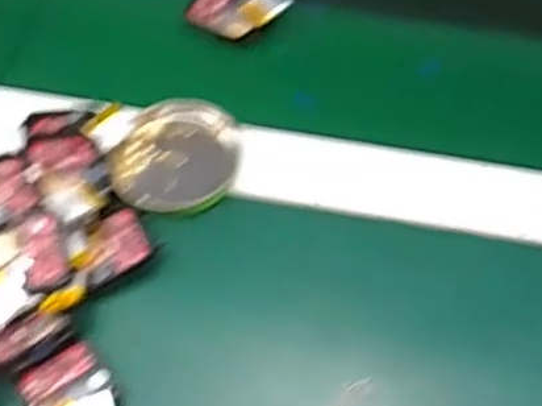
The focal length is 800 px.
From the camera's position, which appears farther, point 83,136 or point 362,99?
point 362,99

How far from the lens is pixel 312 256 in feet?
1.304

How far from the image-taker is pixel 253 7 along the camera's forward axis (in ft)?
1.540

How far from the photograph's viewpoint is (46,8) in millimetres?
501

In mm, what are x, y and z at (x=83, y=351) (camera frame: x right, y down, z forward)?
(-86, 69, 378)

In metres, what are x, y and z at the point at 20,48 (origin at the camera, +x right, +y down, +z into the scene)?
(-0.143, -0.088, 0.485)

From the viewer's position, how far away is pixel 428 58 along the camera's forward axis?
1.493 ft

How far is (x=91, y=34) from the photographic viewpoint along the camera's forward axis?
48.8 centimetres

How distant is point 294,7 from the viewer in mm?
480

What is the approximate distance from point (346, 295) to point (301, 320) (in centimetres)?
2.5

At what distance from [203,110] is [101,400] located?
16.6cm

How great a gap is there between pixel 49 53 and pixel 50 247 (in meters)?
0.149

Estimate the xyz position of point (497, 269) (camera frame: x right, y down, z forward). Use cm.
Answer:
(11.5, 3.4, 39.9)

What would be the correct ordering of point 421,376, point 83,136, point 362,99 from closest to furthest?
point 421,376 → point 83,136 → point 362,99

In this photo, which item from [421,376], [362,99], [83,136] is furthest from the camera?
[362,99]

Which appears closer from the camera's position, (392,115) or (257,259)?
(257,259)

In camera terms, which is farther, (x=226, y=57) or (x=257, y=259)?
(x=226, y=57)

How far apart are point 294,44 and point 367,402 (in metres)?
0.221

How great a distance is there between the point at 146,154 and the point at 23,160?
2.39 inches

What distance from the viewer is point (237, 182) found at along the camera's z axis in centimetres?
42.4

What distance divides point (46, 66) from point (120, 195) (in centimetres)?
11.2

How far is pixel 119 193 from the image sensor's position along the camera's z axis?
1.372 feet

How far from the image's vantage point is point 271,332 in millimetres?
381
